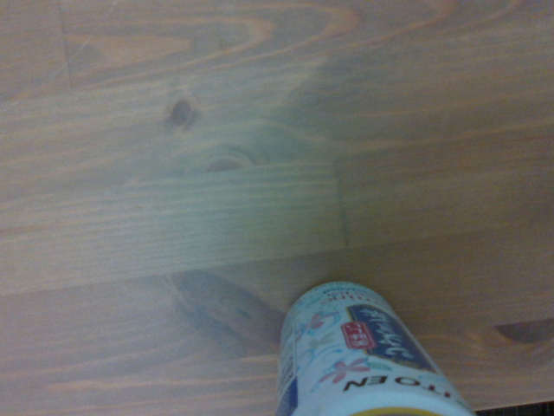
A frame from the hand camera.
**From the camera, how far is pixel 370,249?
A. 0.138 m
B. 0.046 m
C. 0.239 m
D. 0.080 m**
C

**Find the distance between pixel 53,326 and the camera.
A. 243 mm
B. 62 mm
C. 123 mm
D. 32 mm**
A

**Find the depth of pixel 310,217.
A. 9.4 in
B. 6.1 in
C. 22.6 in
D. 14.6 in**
A

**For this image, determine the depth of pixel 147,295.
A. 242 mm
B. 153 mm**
A

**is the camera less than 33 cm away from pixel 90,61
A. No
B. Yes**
B

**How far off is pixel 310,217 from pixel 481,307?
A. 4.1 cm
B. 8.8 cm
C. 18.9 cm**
B

